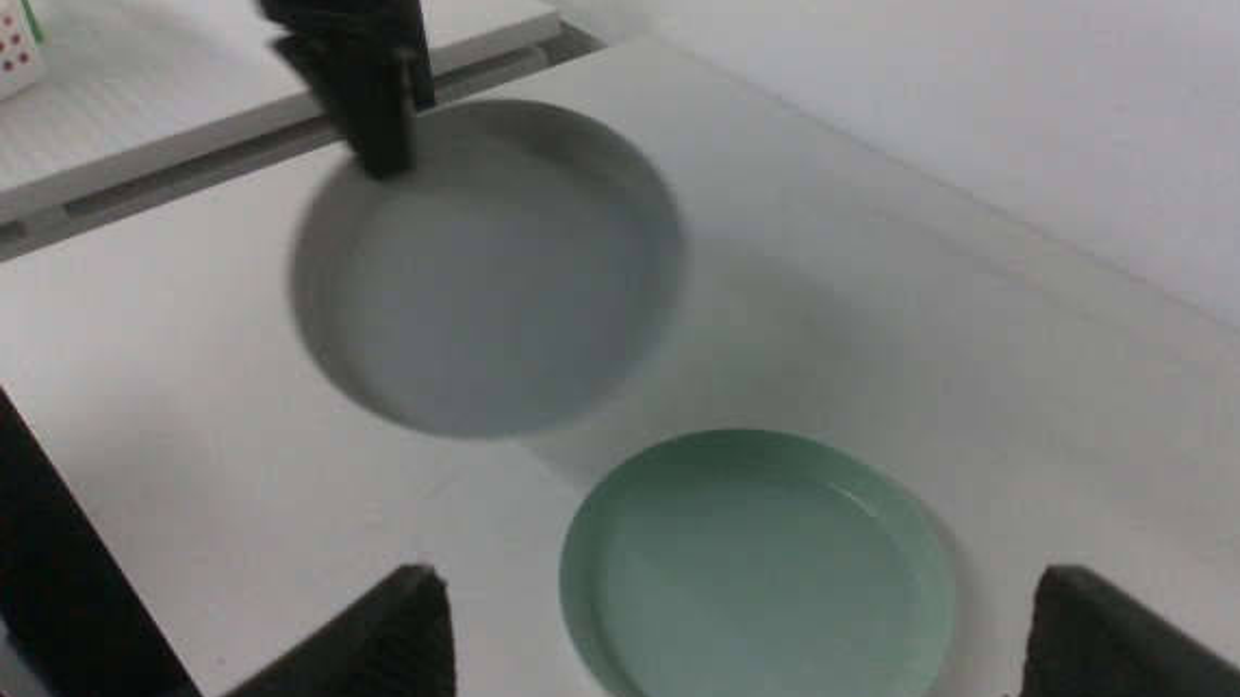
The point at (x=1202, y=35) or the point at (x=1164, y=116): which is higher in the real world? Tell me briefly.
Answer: It's the point at (x=1202, y=35).
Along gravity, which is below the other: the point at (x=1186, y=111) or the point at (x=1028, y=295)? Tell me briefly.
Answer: The point at (x=1028, y=295) is lower.
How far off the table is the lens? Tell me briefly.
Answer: The camera is at 38.9cm.
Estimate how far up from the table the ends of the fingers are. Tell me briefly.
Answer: The tips are 28.6cm up.
